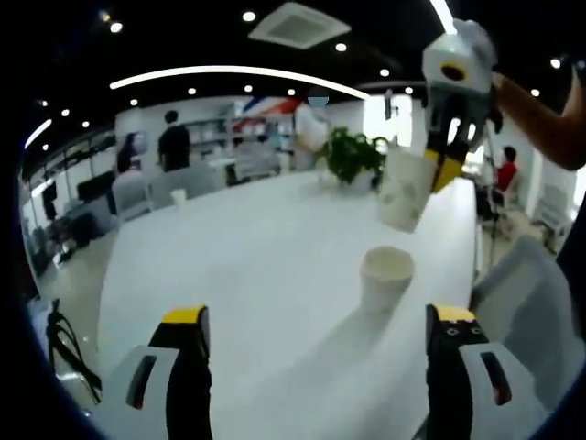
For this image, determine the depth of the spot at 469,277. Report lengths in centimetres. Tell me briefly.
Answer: 32.7 cm or so.
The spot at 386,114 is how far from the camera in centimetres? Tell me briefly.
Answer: Somewhere near 188.6 cm.
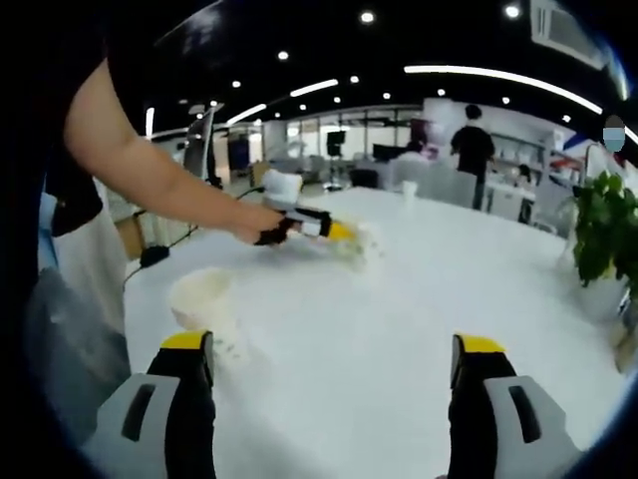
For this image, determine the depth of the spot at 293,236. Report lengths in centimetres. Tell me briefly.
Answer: 55.8 cm or so.
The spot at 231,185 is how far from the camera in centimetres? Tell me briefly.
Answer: Somewhere near 564.3 cm.
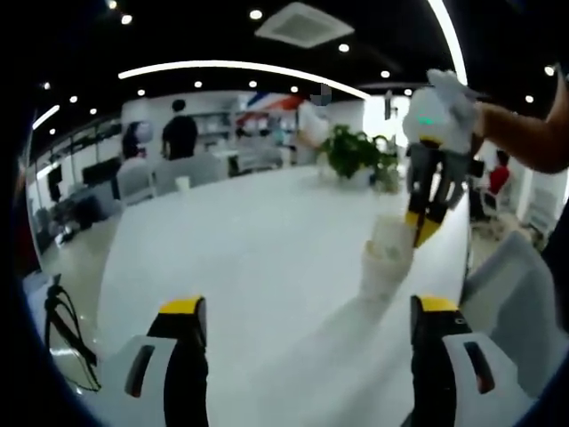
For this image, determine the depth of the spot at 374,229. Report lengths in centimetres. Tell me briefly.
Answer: 24.0 cm or so.
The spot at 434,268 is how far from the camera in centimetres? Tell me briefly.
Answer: Somewhere near 34.8 cm.
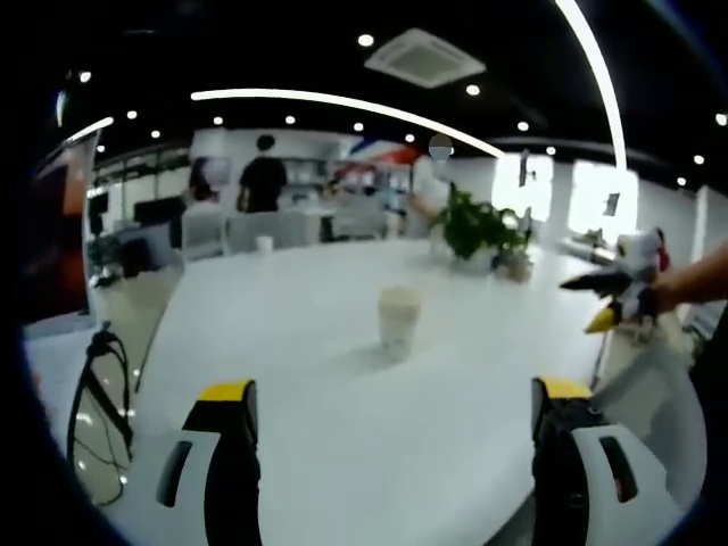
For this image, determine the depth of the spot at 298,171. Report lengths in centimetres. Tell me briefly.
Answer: 453.4 cm or so.
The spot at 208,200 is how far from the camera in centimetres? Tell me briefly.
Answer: Somewhere near 176.2 cm.
